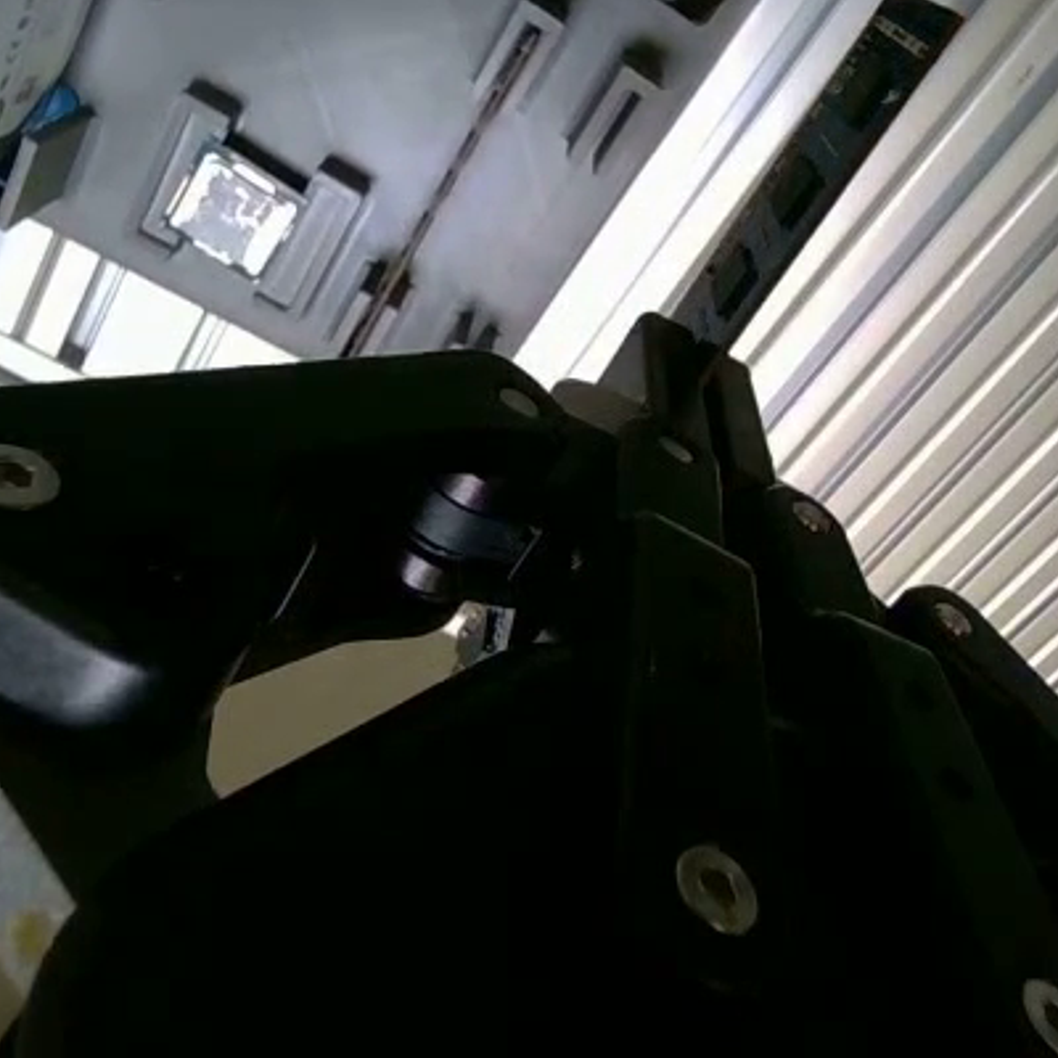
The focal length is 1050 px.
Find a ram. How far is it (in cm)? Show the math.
Position in the image: (823, 141)
Opposite edges: (697, 328), (930, 1)
Size in pixels = √((930 - 697)² + (328 - 1)²) = 402 px
Actual size ≈ 5.5 cm
Depth = focal length × actual size / size in pixels = 1050 × 5.5 / 402 = 14.4 cm
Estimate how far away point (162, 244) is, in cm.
35.5
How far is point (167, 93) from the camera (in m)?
0.337
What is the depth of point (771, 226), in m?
0.153
